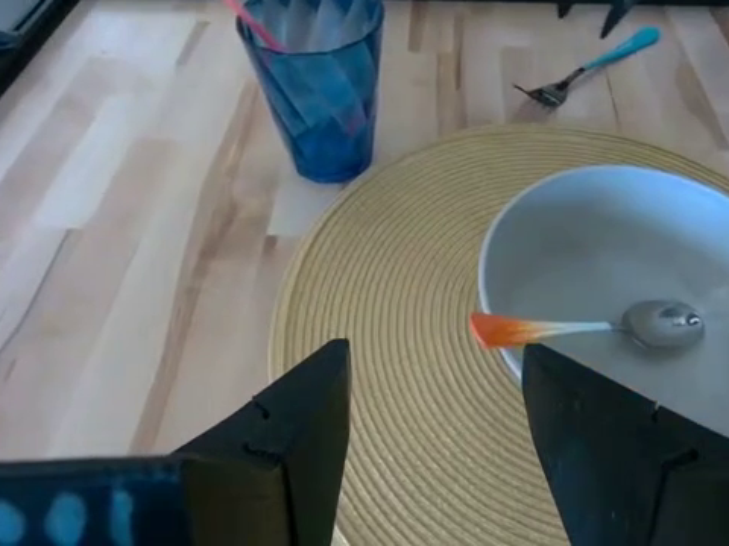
pixel 37,52 distance to camera ... 20 inches
pixel 515,457 depth estimate ... 10 inches
pixel 503,143 camera depth ... 15 inches
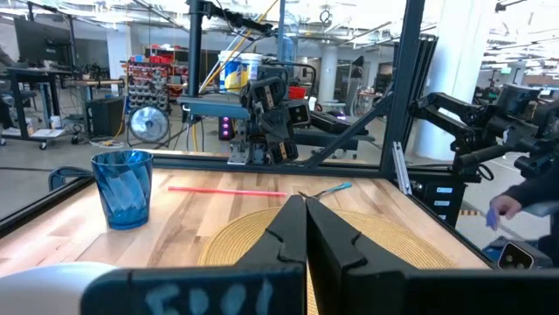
pixel 13,94 distance to camera ... 124 inches
pixel 113,87 depth estimate ... 154 inches
pixel 442,15 camera depth ... 129 inches
